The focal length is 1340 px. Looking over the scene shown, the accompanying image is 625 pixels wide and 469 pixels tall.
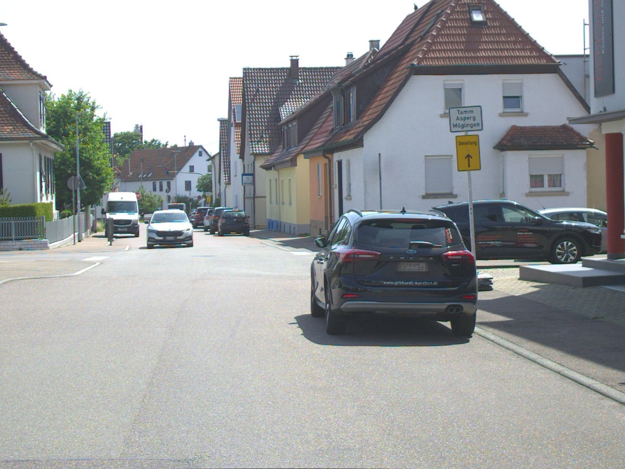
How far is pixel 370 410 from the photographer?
10.2 metres

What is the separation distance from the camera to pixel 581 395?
11278mm

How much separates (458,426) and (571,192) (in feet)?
125

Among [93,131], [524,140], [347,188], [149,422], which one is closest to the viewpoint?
[149,422]

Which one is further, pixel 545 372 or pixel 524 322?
pixel 524 322

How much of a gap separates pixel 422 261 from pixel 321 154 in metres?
43.9

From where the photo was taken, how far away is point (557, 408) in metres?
10.4

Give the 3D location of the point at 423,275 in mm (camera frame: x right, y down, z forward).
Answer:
(1281, 469, 15438)

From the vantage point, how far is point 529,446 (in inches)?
346

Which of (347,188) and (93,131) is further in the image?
(93,131)

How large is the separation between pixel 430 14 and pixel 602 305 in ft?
127

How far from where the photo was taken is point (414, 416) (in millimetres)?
10072

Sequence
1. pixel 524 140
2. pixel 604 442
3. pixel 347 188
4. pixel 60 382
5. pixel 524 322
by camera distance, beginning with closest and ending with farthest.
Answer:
pixel 604 442 < pixel 60 382 < pixel 524 322 < pixel 524 140 < pixel 347 188

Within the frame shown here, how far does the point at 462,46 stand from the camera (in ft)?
155

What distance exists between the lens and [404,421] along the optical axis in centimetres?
986

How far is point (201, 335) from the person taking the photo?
53.4 ft

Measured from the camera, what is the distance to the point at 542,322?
1732cm

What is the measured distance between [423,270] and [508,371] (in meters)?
2.78

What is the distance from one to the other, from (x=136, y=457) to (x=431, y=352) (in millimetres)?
6697

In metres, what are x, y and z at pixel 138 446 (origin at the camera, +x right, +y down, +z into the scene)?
(-1.12, 1.36, 8.64)

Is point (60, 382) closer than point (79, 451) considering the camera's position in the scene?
No

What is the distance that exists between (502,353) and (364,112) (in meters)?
38.9

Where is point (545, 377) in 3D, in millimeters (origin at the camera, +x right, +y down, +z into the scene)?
(2165, 1317, 12492)
